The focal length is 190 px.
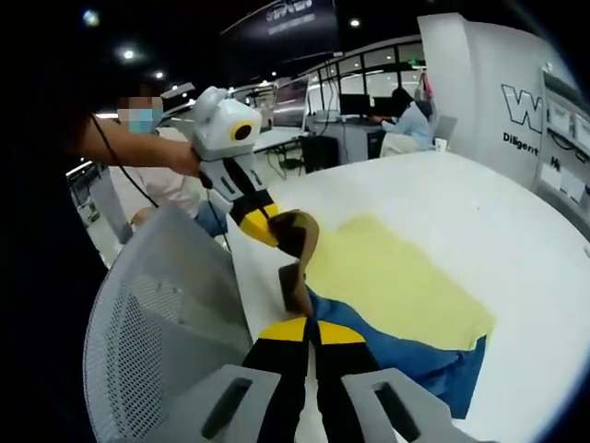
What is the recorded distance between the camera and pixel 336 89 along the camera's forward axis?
431.0cm

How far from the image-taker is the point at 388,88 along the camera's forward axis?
2905mm

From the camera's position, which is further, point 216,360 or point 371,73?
point 371,73

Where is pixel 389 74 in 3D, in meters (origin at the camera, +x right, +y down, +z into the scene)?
(1.669, -3.134, 2.678)

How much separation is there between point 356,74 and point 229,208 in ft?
16.738

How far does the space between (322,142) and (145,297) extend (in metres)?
2.765

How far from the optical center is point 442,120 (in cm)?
155.4

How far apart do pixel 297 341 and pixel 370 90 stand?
480.5cm

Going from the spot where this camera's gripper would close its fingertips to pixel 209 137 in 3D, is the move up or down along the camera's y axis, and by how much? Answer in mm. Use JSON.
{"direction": "up", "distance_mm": 157}

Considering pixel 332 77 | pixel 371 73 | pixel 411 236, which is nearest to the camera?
pixel 411 236

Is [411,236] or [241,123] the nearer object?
[241,123]

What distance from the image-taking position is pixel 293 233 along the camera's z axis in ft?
0.695

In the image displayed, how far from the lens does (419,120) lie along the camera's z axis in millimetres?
1546

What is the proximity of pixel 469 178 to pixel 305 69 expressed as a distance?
21.247ft

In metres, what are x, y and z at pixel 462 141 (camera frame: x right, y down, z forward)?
(1.956, -1.121, 1.655)

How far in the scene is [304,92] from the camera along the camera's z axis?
1.953 ft

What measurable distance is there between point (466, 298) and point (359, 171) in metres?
0.533

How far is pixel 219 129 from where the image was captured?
0.171 metres

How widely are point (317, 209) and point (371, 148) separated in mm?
1978

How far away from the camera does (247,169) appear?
23.5cm

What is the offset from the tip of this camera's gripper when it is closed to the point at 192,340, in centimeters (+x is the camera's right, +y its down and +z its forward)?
(-12.9, 5.8, 2.7)

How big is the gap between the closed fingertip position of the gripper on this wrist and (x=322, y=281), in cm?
15.5

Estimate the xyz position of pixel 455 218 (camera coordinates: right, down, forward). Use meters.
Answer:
(0.351, -0.031, 0.358)

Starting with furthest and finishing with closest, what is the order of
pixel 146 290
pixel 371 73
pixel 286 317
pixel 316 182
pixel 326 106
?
pixel 326 106, pixel 371 73, pixel 316 182, pixel 286 317, pixel 146 290

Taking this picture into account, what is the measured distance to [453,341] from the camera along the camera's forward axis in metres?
0.160

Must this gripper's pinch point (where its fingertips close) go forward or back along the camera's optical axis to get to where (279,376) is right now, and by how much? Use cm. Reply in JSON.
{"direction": "back", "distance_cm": 7.3}

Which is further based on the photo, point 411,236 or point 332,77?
point 332,77
